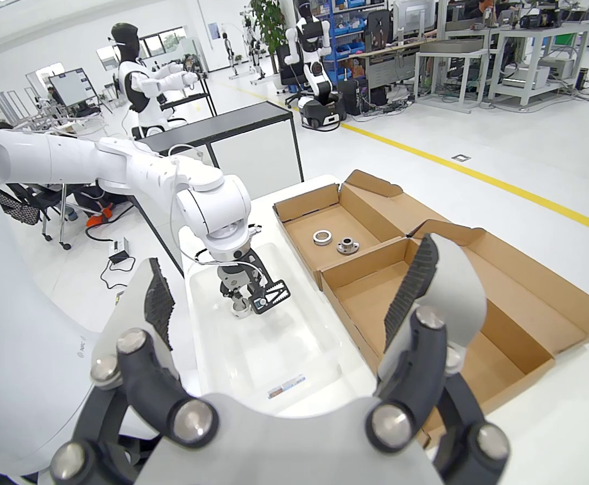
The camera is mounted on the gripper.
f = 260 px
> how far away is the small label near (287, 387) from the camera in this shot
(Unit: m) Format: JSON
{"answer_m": 0.44}
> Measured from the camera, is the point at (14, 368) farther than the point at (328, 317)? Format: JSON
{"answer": false}
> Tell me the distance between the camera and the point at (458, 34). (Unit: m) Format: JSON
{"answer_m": 3.51}
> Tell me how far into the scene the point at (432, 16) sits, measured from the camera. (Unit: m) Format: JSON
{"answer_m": 3.75}
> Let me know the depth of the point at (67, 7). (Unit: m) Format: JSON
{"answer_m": 4.45}
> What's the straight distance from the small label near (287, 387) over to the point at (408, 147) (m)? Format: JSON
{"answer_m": 2.95}
